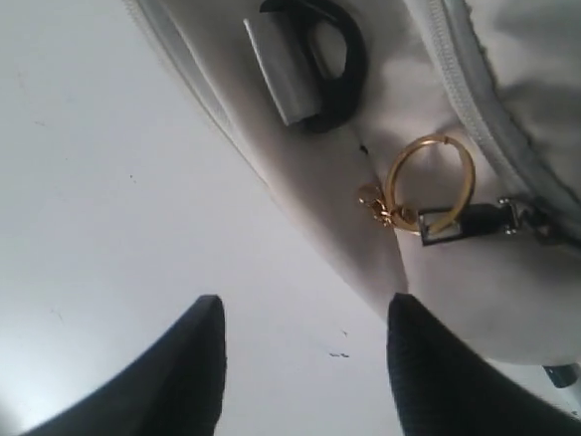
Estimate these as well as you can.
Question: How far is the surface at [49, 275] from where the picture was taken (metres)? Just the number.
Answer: 0.445

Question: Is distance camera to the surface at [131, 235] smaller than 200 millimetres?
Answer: no

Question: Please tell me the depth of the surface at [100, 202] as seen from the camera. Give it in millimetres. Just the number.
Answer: 417

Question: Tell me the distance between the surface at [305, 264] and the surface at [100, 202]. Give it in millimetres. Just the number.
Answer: 190

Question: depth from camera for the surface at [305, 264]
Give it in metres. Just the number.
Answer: 0.349

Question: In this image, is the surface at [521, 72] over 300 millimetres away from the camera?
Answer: no

